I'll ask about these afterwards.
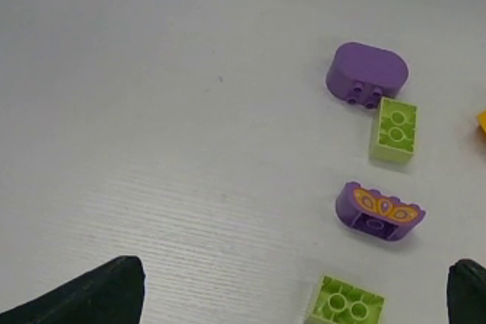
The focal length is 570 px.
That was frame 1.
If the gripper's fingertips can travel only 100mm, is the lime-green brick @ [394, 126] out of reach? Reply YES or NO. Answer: YES
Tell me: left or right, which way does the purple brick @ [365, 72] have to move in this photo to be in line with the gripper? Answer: Left
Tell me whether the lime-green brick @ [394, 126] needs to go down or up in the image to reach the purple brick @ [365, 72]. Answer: Up
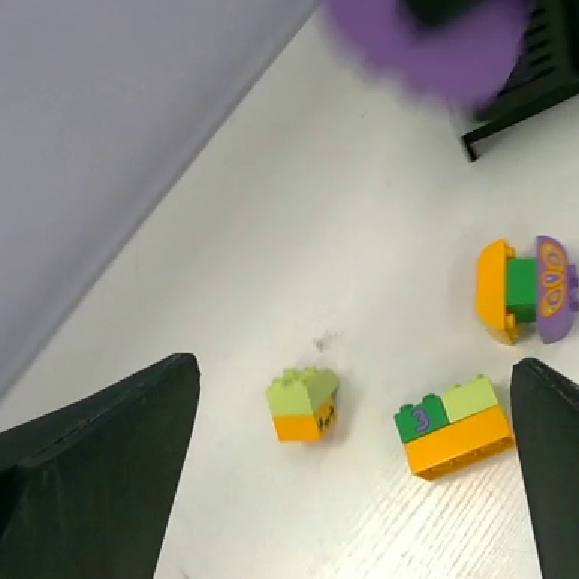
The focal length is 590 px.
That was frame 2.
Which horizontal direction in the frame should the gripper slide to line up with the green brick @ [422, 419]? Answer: Right
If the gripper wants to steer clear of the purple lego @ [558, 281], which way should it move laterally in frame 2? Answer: Left
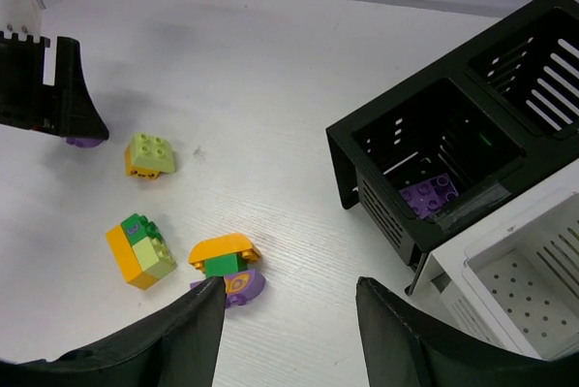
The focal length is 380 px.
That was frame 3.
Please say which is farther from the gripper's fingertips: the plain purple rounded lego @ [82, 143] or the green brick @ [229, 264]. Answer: The plain purple rounded lego
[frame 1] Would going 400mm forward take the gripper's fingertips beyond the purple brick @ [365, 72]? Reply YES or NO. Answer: YES
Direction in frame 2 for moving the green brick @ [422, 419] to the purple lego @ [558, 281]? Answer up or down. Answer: Up
